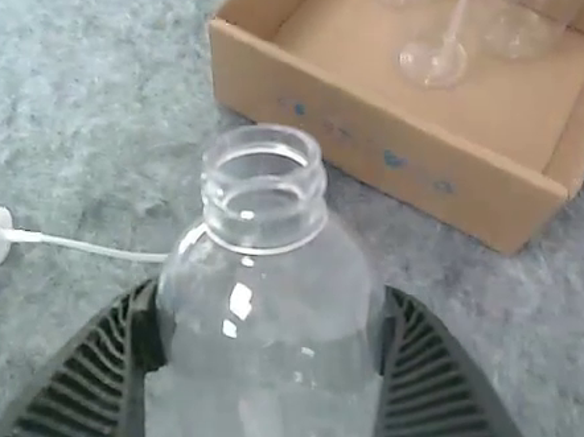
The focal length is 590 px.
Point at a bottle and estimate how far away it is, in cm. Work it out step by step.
Location: (271, 297)
Edges: (159, 315), (382, 315)
Apparent span = 382 - 159 = 223 px
Physical span ~ 4.4 cm
Distance from the camera = focal length * physical span / apparent span = 590 * 4.4 / 223 = 11.6 cm
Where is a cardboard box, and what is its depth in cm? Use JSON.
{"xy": [488, 155], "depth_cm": 22.5}
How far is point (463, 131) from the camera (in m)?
0.295
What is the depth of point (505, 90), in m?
0.308
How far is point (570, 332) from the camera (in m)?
0.247
